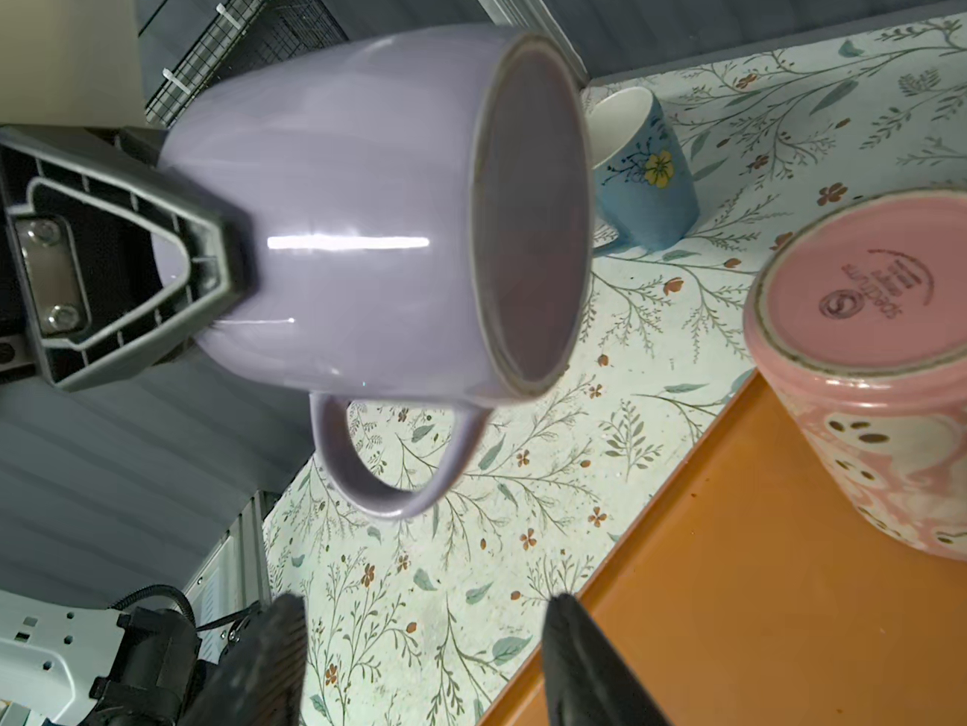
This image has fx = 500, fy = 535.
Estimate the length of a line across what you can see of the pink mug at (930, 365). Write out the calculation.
Actual size ~ 13.6 cm
Edge pixels: (904, 191), (960, 560)
Size in pixels = sqrt((960 - 904)**2 + (560 - 191)**2) = 373 px
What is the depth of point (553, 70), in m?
0.10
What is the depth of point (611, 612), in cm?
28.6
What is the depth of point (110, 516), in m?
0.69
